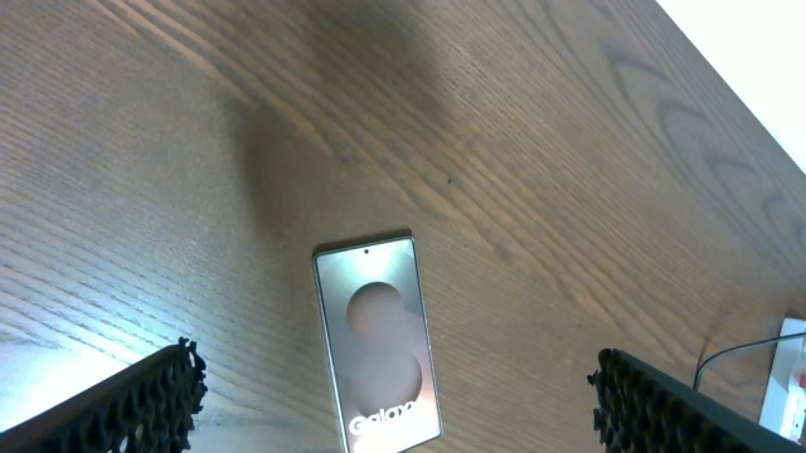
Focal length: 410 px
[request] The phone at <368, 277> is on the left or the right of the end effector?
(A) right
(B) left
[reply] B
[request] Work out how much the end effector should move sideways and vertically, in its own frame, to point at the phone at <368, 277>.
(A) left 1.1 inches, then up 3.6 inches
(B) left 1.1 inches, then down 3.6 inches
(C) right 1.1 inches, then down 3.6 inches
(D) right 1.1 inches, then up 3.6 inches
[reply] B
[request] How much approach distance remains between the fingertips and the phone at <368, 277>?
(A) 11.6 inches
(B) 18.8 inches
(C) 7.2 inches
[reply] C
